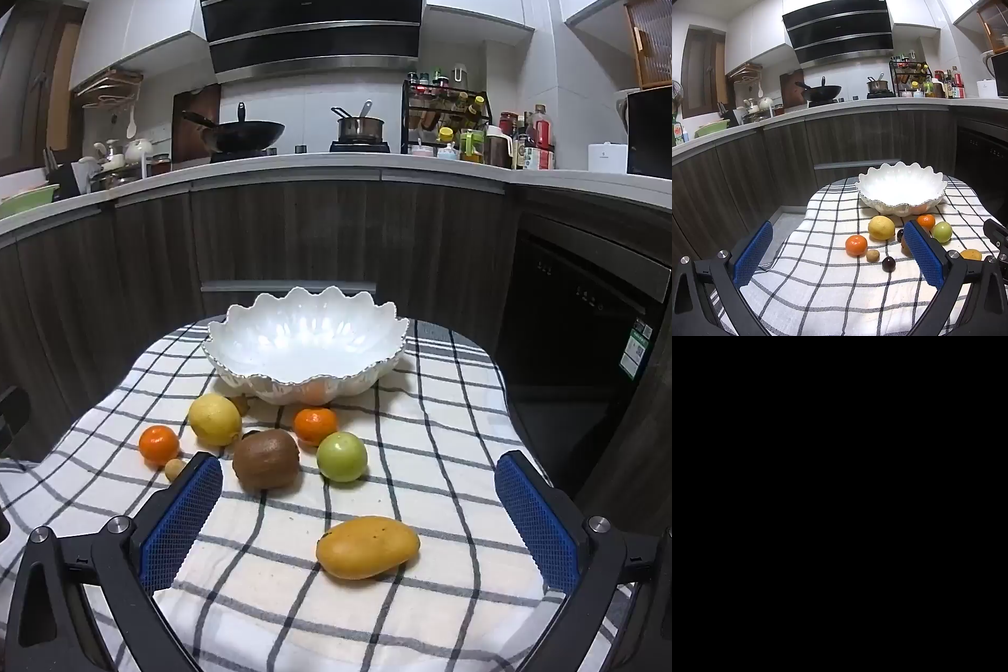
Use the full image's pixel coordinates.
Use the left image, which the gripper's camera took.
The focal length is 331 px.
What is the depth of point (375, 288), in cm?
100.7
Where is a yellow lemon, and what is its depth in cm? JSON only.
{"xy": [214, 420], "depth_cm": 31.0}
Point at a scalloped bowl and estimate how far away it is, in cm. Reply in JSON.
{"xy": [305, 343], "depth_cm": 53.9}
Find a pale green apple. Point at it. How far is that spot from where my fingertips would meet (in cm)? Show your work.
Where the fingertips would meet: at (358, 445), depth: about 12.9 cm
Pale green apple: at (341, 456), depth: about 28.6 cm
Ahead = object depth - fingertip depth = 28.6 - 12.9 = 15.7 cm
Right of the fingertips: about -1.4 cm
Down from the fingertips: about 5.5 cm
Distance = sqrt(ahead^2 + right^2 + down^2) = sqrt(15.7^2 + (-1.4)^2 + 5.5^2) = 16.7 cm
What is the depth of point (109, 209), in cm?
88.6
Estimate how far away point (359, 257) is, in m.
0.961
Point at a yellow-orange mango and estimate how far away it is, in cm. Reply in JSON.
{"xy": [367, 547], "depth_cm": 20.3}
